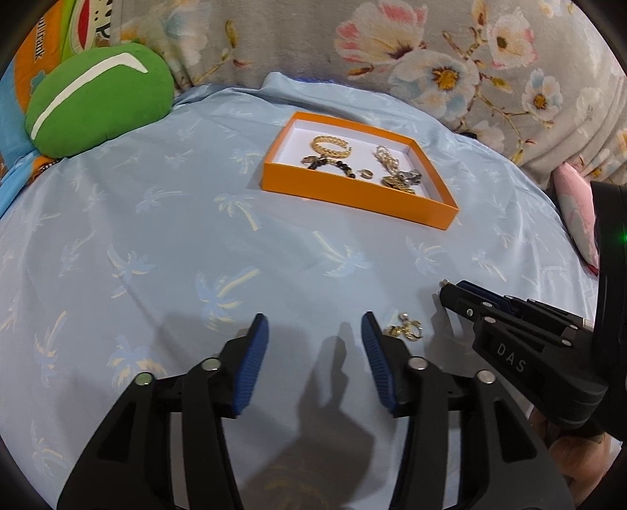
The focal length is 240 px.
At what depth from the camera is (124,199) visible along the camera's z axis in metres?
0.186

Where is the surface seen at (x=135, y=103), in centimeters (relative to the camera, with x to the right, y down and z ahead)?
(-33.6, -28.5, 29.3)

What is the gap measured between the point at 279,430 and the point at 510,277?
28.0 centimetres

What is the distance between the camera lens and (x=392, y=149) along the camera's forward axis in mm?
373

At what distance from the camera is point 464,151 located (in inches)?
16.22

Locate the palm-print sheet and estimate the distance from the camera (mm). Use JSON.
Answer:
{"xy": [157, 235], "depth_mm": 165}

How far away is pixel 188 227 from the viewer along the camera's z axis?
17.7 centimetres

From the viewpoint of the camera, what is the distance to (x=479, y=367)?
135 millimetres

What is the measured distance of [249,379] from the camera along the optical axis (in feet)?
0.261

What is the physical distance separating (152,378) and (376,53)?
58.2cm

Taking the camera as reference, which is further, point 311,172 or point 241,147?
point 241,147

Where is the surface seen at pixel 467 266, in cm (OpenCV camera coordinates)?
(15.6, 1.2, 20.9)

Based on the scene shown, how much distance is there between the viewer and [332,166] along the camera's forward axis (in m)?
0.288

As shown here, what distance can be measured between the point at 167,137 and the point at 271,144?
0.550 ft

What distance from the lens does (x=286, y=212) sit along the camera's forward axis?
21.1cm

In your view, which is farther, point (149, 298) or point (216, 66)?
point (216, 66)

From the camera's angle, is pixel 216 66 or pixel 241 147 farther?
pixel 216 66

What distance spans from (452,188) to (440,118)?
0.306 meters
